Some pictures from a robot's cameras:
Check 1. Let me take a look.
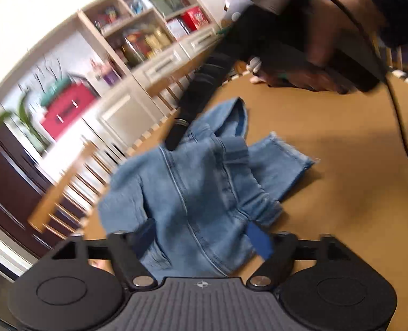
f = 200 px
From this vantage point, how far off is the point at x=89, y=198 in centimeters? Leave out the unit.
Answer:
110
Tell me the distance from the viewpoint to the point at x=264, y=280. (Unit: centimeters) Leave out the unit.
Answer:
6
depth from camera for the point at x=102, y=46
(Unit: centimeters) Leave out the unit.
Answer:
98
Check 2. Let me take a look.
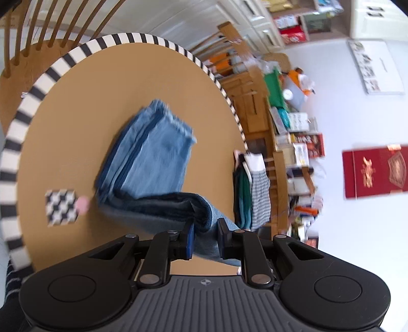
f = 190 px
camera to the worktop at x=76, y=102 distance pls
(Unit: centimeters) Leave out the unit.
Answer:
23
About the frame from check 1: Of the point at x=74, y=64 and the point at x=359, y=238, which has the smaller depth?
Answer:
point at x=359, y=238
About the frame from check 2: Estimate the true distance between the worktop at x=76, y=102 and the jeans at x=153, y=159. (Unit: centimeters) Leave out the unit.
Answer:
18
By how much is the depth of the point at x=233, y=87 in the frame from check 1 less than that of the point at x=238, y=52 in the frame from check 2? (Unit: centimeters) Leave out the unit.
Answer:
21
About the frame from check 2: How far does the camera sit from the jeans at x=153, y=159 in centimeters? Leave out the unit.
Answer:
35
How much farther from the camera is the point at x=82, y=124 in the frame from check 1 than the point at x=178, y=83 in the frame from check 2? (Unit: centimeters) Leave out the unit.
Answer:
58
